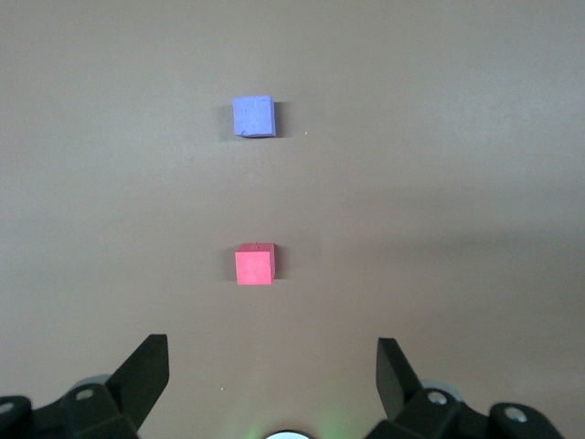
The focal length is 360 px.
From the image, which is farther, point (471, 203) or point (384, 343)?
point (471, 203)

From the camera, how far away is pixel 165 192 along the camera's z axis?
25.50 inches

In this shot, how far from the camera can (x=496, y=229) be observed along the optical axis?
0.630 m

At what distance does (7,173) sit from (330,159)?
59.8 centimetres

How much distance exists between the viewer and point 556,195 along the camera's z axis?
0.615 m

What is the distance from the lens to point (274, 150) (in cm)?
62.5

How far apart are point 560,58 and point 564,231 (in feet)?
0.962

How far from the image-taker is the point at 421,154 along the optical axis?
61.3 centimetres

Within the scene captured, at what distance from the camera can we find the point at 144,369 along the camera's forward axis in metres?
0.128

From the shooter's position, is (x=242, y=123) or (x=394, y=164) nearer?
(x=242, y=123)

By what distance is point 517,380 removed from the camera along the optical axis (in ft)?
2.229

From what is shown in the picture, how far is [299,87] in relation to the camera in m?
0.603

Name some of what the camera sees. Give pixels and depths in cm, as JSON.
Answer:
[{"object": "pinkish-red cube", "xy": [255, 265], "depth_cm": 60.4}, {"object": "purple-blue cube", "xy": [255, 117], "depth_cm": 56.1}]

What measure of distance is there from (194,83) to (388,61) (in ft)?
1.093

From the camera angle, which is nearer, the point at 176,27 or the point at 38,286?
the point at 176,27

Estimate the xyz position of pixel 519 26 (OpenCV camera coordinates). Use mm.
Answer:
(363, -320, 569)

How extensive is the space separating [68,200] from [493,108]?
0.778 meters

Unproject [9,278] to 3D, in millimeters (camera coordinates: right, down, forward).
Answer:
(-563, 109, 692)
